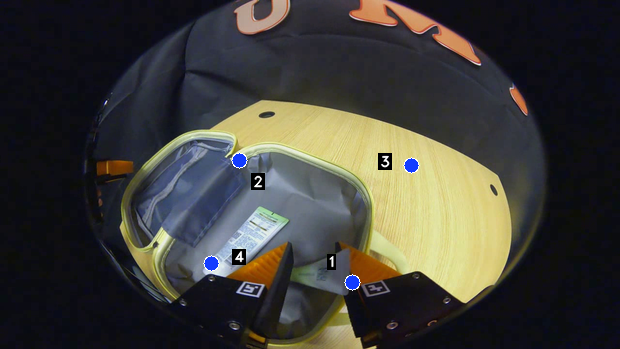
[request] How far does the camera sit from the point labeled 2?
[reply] 0.206 metres
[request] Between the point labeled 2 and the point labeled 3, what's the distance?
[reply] 0.347 metres
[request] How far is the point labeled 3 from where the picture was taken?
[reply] 0.304 metres
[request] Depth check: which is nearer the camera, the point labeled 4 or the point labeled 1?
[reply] the point labeled 1
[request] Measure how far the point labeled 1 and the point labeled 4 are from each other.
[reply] 0.178 metres
